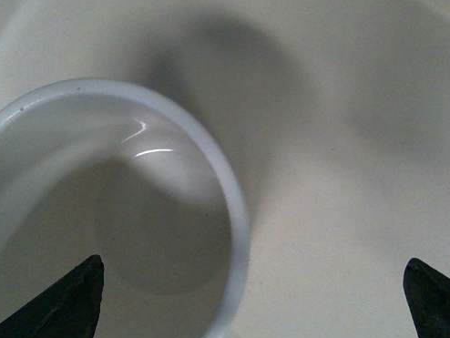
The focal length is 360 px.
The alignment correction needed for the plate at pixel 370,146 in the gripper's frame is 2.3 inches to the right and 0.1 inches up.
In the left-right direction, the empty mug at pixel 88,238 is displaced from the claw by 2.8 inches to the left.
The fingertips would come level with the empty mug at pixel 88,238 after a forward move of 2.4 inches.
Counting only the direction the gripper points, the plate at pixel 370,146 is ahead of the jaw tips by 3.1 inches.
